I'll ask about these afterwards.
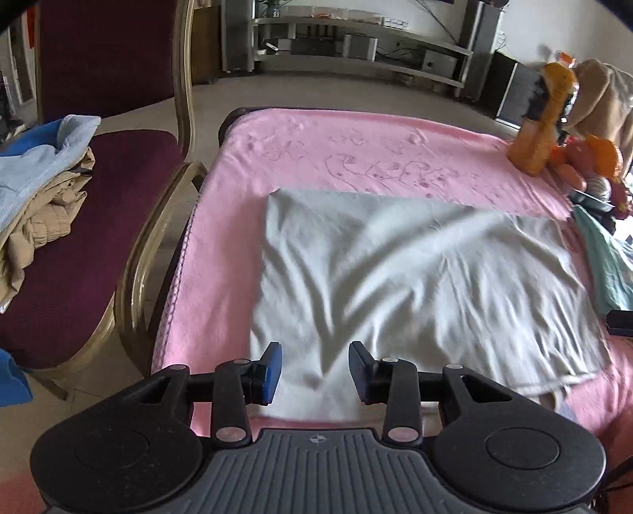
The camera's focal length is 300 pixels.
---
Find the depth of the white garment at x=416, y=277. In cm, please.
29cm
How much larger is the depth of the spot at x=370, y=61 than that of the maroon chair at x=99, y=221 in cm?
151cm
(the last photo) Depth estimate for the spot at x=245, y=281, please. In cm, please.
27cm
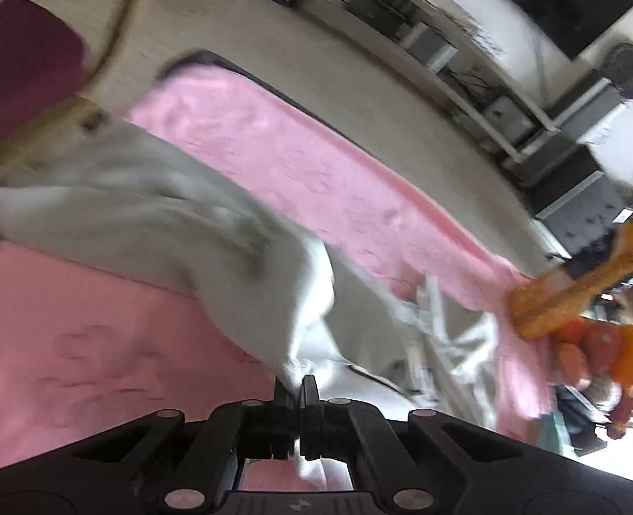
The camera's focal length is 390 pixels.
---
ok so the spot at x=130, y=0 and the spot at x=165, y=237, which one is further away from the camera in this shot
The spot at x=130, y=0
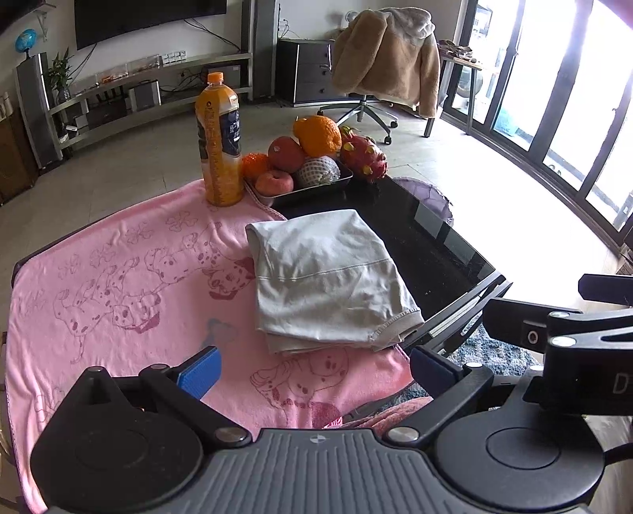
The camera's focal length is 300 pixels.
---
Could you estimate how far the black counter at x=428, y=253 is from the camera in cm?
59cm
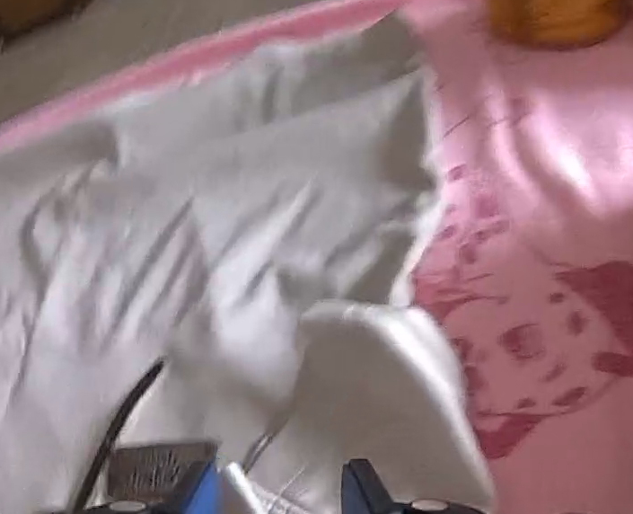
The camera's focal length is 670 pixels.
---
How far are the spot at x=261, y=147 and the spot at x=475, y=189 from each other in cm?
13cm
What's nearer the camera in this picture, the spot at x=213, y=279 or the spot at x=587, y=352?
The spot at x=587, y=352
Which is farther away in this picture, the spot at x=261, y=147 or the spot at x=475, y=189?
The spot at x=261, y=147
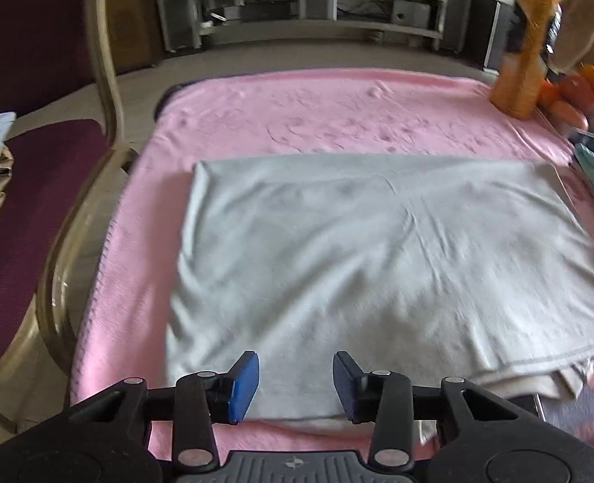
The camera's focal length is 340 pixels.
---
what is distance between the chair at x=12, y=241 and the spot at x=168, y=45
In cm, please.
231cm
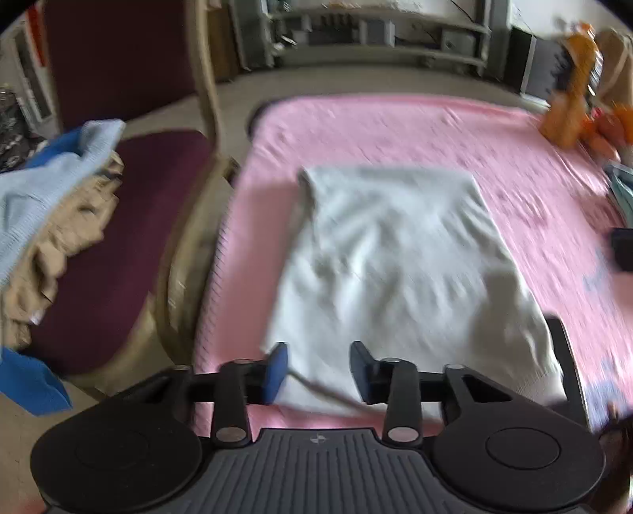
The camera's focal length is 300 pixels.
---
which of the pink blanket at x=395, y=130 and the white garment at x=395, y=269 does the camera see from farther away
The pink blanket
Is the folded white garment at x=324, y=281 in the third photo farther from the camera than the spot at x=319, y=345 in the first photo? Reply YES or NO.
YES
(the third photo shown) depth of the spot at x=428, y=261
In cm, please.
57cm
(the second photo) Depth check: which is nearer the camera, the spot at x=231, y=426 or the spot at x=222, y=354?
The spot at x=231, y=426
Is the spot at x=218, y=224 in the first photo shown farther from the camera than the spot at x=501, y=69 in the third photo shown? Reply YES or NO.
NO
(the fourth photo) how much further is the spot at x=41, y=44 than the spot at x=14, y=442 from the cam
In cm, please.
179cm
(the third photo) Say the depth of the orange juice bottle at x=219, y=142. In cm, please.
52cm
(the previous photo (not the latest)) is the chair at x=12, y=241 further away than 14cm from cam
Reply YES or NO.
YES
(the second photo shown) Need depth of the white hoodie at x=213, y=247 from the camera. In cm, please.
27cm
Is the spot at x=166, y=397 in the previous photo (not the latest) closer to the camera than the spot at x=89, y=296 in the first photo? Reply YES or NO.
YES
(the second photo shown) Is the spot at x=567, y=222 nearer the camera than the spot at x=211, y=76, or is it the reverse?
The spot at x=211, y=76
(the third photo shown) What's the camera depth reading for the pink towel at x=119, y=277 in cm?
48cm
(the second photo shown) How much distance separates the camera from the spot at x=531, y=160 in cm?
218cm
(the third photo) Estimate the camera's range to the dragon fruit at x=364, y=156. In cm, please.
68cm
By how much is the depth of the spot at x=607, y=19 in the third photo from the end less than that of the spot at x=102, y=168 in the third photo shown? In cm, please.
112cm
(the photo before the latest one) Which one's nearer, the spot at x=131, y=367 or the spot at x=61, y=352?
The spot at x=131, y=367
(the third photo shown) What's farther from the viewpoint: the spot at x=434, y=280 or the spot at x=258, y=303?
The spot at x=434, y=280
